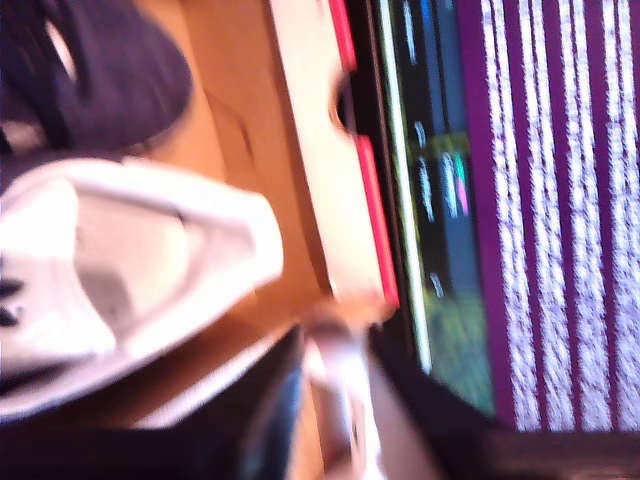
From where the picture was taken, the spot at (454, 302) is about 0.236 metres away.
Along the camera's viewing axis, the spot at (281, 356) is 0.107 metres out.
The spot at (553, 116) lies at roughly 0.195 metres from the camera.
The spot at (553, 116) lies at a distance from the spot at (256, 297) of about 0.176 metres.
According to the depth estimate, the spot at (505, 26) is 0.196 metres from the camera.
